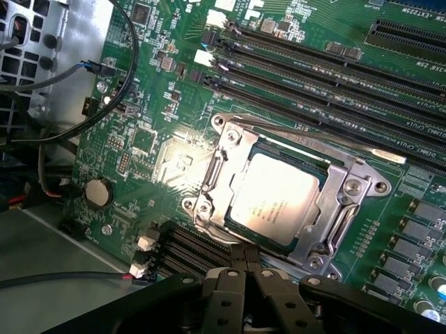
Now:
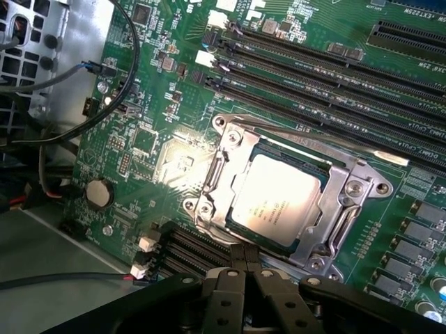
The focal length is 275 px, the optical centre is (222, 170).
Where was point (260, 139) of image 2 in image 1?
[259, 138]
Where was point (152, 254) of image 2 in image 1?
[151, 253]
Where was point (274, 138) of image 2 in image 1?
[273, 137]
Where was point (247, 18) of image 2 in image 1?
[246, 17]
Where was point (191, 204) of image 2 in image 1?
[190, 203]
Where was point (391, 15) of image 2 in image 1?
[389, 15]
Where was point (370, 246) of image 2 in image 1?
[368, 245]
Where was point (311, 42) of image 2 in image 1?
[309, 42]
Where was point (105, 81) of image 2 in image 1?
[104, 80]
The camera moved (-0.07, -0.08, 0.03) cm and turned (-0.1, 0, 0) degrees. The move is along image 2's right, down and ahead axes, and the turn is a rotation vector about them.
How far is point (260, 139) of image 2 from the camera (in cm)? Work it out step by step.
Match in image 1: (259, 138)
Lens distortion: small
With the camera's turn undone = (259, 138) rotated by (0.1, 0, 0) degrees = (259, 138)
Disparity in x = 259 − 260 = -1 px, too small to triangulate
Depth by eye ≈ 15.1 cm
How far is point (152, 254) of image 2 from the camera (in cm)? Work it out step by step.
Match in image 1: (151, 253)
Lens distortion: small
With the camera's turn undone = (151, 253) rotated by (0.1, 0, 0) degrees = (151, 252)
Disparity in y = 252 − 254 = -2 px, too small to triangulate
Depth by eye ≈ 17.1 cm
